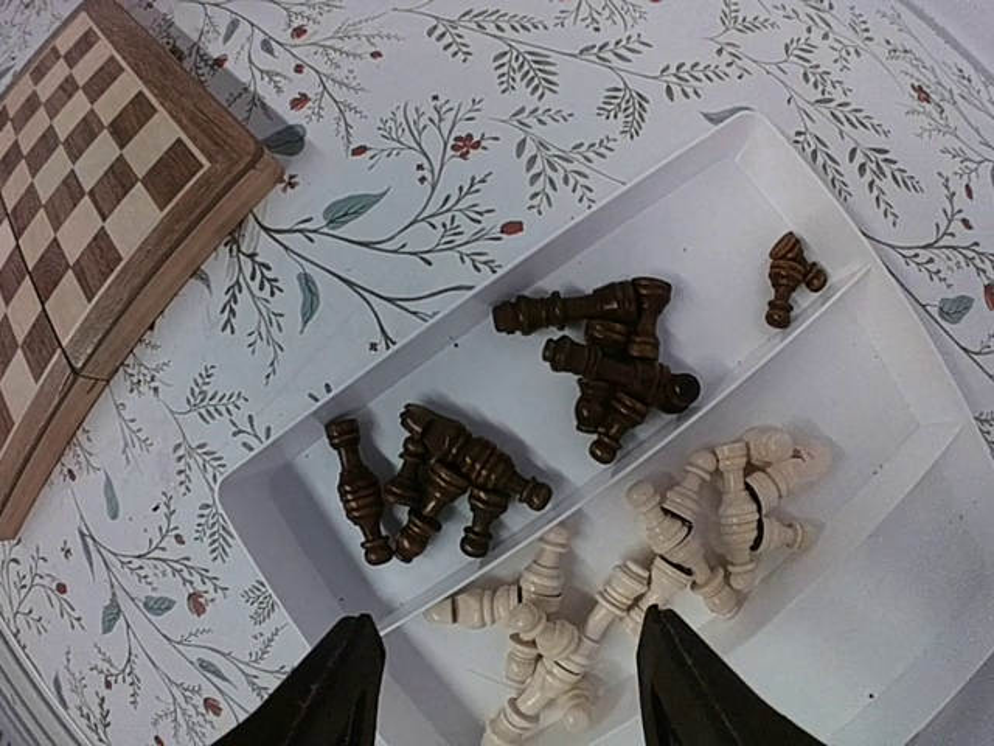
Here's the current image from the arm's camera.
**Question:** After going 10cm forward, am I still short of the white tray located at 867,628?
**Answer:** No.

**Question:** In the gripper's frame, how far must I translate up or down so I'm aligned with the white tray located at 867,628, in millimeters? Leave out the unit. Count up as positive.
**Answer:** -97

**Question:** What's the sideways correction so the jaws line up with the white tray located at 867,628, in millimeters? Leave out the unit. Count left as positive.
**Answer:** -167

